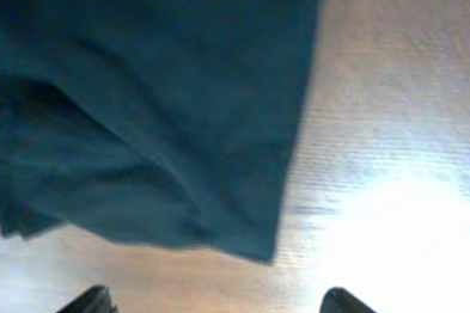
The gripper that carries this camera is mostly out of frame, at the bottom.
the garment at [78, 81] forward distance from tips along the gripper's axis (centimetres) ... 13.3
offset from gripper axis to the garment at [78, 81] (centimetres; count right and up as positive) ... [-7.4, 2.6]
